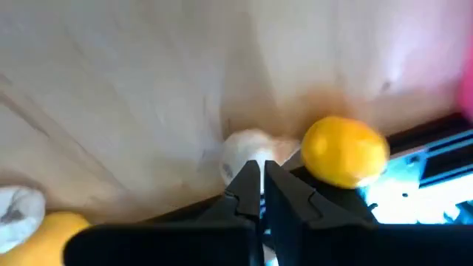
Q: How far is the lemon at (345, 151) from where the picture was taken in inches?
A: 6.1
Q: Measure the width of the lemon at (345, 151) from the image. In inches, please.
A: 2.4
